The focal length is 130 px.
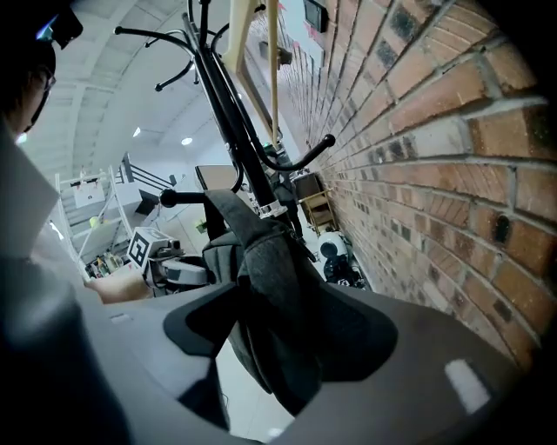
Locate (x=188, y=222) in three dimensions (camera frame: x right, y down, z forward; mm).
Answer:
(-1495, 22, 1917)

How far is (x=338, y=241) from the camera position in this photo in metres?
1.245

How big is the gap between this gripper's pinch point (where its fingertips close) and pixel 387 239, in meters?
0.566

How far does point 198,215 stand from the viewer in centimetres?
181.1

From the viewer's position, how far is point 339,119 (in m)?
0.445

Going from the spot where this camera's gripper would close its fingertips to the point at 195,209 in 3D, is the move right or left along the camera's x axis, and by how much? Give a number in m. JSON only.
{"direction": "left", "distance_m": 1.259}

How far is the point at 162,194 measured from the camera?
0.113m

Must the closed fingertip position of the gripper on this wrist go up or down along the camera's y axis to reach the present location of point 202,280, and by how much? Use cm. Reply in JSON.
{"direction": "down", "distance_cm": 4.5}

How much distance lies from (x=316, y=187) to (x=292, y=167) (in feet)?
7.019

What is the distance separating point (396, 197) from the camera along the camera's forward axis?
30.9 centimetres

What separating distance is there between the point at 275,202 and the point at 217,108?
0.187 meters

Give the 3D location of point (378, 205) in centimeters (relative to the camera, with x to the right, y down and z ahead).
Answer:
(39.5, -6.1, 45.1)

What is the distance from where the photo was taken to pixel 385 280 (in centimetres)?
55.4

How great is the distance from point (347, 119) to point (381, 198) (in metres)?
0.321

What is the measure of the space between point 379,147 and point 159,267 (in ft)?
1.960

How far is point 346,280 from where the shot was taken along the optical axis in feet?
3.111

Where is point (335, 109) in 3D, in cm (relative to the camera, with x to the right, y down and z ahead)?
(23.8, -46.8, 43.1)

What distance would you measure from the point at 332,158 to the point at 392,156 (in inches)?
26.83

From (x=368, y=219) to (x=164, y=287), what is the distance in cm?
81.3

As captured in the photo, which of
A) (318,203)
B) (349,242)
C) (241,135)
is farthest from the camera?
(318,203)

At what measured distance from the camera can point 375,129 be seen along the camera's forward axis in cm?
27.1

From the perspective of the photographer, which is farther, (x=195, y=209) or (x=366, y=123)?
(x=195, y=209)

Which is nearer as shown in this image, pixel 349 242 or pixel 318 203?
pixel 349 242

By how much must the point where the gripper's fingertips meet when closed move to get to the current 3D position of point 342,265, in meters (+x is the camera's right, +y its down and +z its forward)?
(0.564, 0.342, 0.951)

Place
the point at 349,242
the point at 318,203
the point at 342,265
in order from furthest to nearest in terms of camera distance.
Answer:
the point at 318,203 → the point at 349,242 → the point at 342,265

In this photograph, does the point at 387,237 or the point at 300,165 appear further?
the point at 387,237

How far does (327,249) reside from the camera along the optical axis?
1269 millimetres
